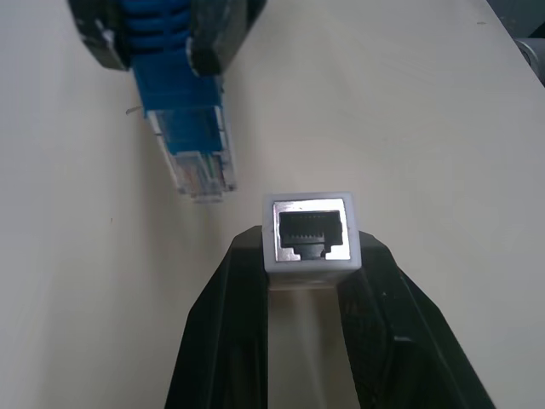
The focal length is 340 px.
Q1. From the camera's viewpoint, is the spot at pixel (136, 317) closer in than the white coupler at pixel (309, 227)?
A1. No

